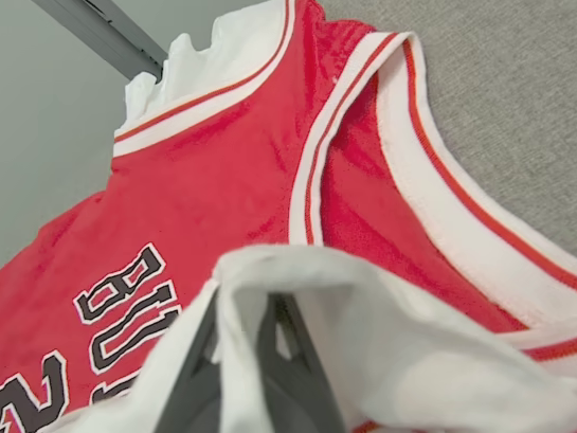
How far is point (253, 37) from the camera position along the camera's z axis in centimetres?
27.0

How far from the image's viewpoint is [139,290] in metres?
0.24

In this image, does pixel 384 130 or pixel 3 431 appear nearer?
pixel 384 130

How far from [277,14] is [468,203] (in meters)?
0.15

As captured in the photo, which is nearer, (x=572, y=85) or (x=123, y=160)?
(x=572, y=85)

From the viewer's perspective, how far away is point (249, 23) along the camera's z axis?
27.9cm

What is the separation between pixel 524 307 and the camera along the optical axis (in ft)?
0.48

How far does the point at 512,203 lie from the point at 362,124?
71mm

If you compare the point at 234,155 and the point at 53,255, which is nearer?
the point at 234,155

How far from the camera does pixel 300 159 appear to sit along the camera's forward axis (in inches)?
8.65

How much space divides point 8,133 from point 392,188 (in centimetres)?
66.7

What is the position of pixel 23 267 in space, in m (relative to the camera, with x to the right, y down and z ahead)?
(-0.166, 0.032, 0.315)

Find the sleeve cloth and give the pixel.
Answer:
[411, 353]

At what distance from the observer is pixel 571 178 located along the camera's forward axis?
0.16m

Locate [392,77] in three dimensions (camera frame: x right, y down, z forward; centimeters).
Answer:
(4.2, -5.8, 22.1)

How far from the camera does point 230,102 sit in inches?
10.29

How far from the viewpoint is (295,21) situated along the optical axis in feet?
0.82

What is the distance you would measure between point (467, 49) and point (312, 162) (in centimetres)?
7.5
